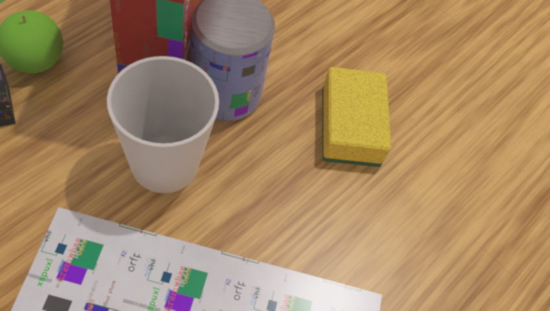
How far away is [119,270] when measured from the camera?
1.845ft

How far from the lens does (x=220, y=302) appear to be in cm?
56.0

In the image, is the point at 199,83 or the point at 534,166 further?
the point at 534,166

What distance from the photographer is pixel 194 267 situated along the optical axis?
22.54 inches

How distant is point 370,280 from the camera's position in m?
0.59

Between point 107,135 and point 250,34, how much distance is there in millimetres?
173

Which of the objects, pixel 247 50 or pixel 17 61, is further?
pixel 17 61

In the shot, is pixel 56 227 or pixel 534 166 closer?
pixel 56 227

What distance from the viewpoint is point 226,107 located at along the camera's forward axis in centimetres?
63.1

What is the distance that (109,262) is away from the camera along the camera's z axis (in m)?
0.56

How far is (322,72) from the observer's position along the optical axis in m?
0.70

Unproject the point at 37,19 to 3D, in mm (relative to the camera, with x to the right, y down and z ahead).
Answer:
(-223, -128, 619)

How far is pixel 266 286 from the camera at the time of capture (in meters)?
0.57

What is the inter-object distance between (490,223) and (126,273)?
345 mm

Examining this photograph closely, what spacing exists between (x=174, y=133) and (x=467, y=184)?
292mm

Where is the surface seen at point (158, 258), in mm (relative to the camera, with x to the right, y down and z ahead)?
(-101, 90, 572)

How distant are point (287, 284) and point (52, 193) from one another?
0.740 feet
